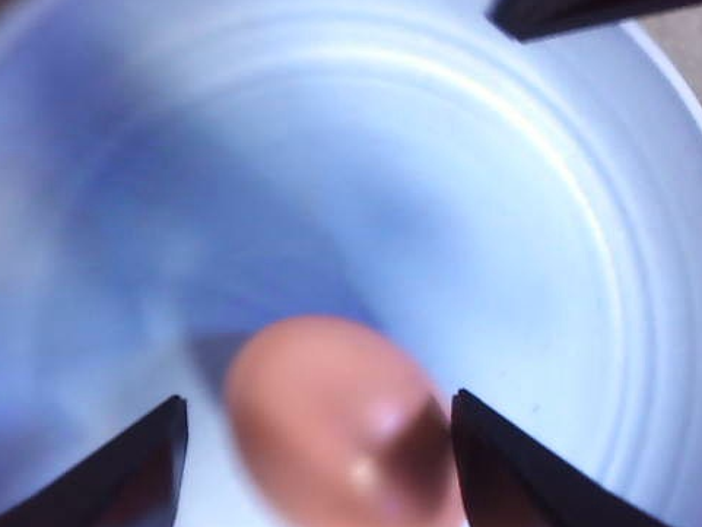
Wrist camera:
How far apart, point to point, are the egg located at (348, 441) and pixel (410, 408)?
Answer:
0.5 in
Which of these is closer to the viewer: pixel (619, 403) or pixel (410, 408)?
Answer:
pixel (410, 408)
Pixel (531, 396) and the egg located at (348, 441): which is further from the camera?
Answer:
pixel (531, 396)
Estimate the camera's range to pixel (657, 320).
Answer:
7.4 in
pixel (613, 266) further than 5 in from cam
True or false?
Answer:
true
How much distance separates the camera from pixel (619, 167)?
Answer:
7.4 in
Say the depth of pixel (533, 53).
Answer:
7.3 in
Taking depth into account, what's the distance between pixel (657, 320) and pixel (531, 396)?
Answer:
1.6 in
